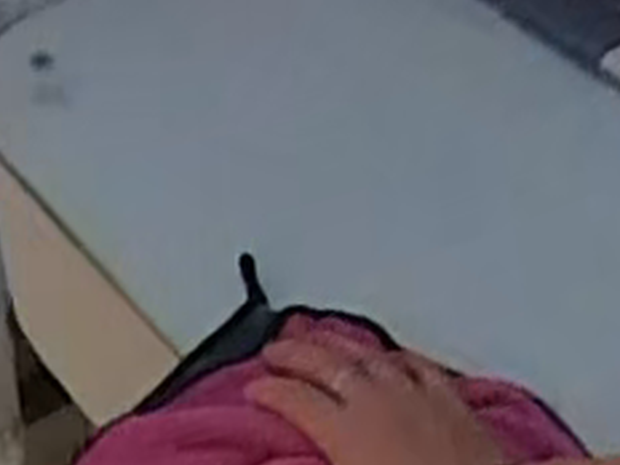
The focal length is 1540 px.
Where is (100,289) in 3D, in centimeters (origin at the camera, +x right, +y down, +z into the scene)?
(-14.5, 4.0, 105.7)

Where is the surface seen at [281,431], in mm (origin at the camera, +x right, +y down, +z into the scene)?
(-14, 95, 746)

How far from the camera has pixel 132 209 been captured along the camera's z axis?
3.560ft

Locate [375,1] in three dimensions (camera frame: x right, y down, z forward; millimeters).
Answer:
(50, -178, 1184)

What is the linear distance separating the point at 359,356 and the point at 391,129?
1.451 ft

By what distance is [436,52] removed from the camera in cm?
120.5

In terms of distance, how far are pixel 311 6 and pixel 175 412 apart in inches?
18.74

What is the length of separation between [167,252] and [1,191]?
21.9 centimetres

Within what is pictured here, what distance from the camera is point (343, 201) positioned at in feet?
3.936

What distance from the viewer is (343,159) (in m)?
1.190

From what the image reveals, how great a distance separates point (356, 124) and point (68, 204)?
252mm

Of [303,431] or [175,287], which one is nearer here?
[303,431]

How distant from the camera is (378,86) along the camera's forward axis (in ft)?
3.923

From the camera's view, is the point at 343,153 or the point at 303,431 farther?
the point at 343,153

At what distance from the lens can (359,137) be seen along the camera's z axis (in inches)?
46.95

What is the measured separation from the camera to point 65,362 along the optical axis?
1.092 m

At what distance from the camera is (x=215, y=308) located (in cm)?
117.5

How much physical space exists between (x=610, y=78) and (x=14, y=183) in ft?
1.258

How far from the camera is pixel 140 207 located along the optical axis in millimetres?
1094

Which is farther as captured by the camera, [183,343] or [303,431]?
[183,343]

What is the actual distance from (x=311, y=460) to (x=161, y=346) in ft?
1.334
